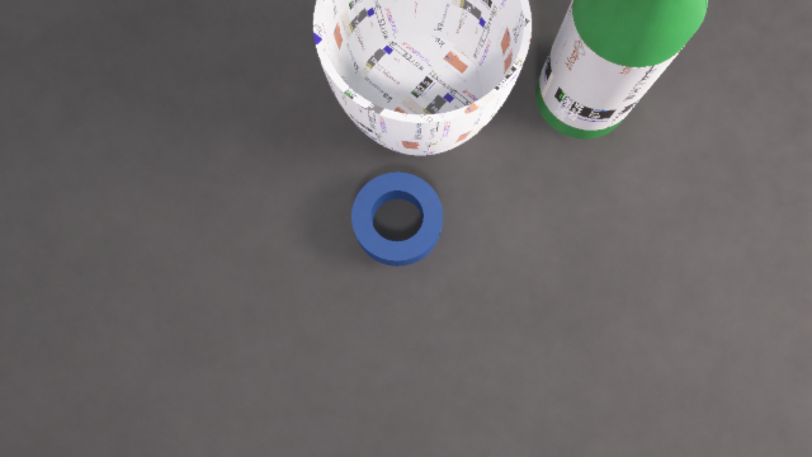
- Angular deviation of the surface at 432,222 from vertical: 90°
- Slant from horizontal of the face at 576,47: 90°
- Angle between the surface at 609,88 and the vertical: 0°
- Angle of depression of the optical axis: 77°
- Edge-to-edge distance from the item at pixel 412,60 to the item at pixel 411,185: 0.5 in
